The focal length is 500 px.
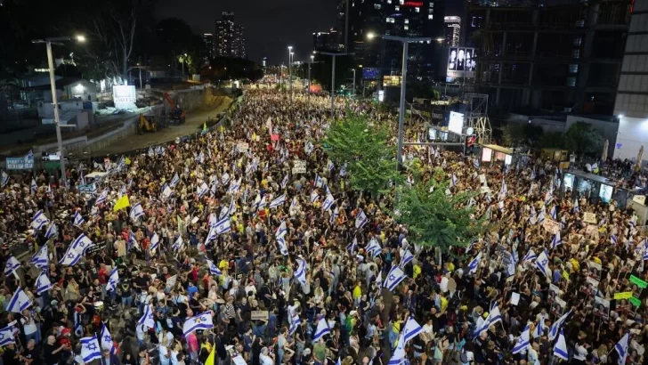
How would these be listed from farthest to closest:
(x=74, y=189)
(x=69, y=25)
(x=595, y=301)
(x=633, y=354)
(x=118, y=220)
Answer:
(x=69, y=25) → (x=74, y=189) → (x=118, y=220) → (x=595, y=301) → (x=633, y=354)

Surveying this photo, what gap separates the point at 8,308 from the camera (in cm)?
1111

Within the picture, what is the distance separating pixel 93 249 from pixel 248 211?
6262mm

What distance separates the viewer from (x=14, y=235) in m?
16.9

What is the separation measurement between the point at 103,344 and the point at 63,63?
67.6m

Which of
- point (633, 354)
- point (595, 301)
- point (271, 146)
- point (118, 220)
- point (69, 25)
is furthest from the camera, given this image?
point (69, 25)

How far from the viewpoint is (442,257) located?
1705 centimetres

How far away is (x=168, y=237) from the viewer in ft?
54.7

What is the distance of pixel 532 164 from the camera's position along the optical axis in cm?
2919

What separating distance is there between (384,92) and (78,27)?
43.0m

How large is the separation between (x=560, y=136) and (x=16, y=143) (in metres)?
37.9

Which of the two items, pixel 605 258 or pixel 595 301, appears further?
pixel 605 258

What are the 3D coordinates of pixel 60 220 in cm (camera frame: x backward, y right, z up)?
(-1791, -940, -135)

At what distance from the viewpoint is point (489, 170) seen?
28.1 metres

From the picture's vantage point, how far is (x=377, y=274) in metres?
14.4

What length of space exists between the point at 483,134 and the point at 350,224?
69.5 ft

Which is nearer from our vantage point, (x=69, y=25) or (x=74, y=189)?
(x=74, y=189)

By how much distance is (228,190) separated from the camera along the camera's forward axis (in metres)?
22.1

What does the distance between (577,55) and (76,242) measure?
2495 inches

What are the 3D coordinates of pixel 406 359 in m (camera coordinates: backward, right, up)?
(-9.93, 1.63, -3.50)

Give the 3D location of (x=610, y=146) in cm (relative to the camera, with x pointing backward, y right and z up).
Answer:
(-3694, 2109, 266)

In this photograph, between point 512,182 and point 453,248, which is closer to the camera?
point 453,248

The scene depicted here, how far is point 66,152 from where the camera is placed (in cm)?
3256
